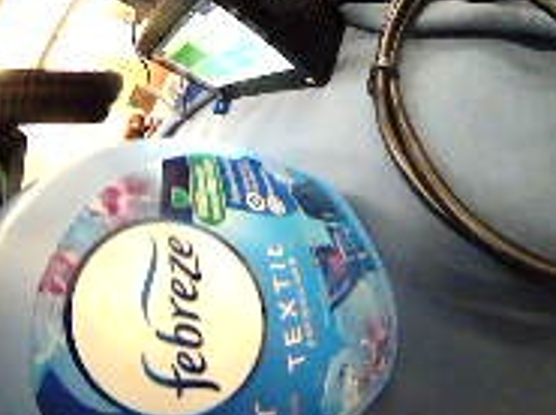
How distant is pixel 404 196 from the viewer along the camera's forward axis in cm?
8.2

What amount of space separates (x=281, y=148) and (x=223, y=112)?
0.107 metres

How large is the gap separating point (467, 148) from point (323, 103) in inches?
3.24

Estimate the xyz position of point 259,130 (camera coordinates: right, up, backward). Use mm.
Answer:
(-13, 56, -160)

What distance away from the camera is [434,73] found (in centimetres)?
7.6

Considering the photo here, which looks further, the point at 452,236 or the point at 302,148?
the point at 302,148

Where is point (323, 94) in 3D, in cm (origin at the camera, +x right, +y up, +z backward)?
(2.8, 6.7, -12.4)

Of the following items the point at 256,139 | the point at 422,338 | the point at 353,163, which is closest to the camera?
the point at 422,338

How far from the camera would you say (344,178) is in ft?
0.338

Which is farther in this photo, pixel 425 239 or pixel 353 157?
pixel 353 157

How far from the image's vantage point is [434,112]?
0.248 feet

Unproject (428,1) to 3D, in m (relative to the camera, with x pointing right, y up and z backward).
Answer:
(0.078, 0.100, -0.070)

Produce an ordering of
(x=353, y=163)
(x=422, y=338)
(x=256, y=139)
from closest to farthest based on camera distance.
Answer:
1. (x=422, y=338)
2. (x=353, y=163)
3. (x=256, y=139)

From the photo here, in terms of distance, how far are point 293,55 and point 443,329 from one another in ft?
0.463

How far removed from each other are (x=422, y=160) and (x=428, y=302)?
0.157ft

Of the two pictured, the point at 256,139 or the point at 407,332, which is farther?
the point at 256,139

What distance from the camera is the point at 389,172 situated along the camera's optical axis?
8.8cm

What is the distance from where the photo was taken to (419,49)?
0.269 feet

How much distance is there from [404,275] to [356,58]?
0.117m

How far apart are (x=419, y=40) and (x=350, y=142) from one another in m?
0.066

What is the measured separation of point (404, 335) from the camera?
0.228 ft

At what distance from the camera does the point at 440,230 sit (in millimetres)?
70

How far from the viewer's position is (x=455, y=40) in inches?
2.71
